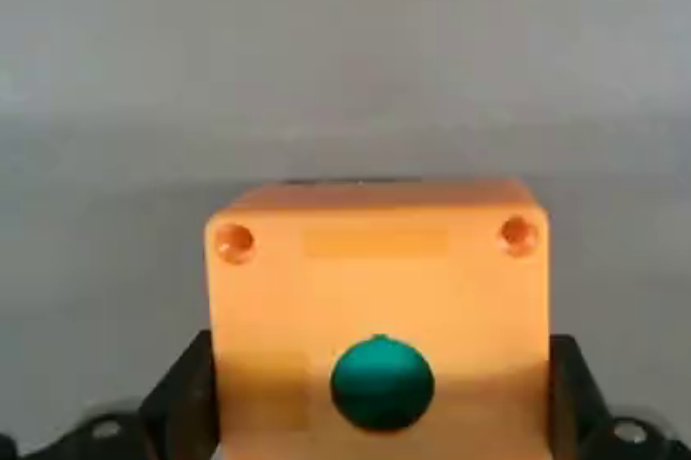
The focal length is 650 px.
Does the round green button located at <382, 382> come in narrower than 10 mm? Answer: No.
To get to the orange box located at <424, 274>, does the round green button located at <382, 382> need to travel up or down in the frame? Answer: Up.
